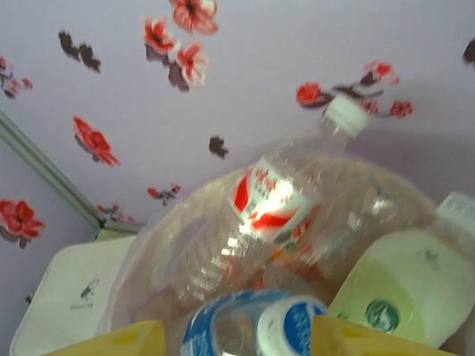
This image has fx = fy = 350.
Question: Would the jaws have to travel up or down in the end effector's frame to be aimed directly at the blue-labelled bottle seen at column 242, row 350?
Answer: Down.

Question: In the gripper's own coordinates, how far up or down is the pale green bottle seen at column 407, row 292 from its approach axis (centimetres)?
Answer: 5.2 centimetres down.

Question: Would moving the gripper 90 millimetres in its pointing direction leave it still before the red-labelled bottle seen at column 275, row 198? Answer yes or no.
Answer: Yes.

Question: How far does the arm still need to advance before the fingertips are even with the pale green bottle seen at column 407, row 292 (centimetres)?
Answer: Roughly 7.9 centimetres.

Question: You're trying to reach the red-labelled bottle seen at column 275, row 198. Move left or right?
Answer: Right.

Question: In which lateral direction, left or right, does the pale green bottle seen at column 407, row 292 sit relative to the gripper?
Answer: Right.

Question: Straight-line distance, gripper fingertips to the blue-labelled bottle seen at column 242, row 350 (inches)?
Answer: Roughly 3.4 inches.

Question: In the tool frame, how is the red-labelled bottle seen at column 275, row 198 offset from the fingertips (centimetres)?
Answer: 3.2 centimetres right, 4.0 centimetres down, 17.4 centimetres forward.

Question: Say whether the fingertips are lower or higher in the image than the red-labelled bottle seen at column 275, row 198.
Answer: Lower.

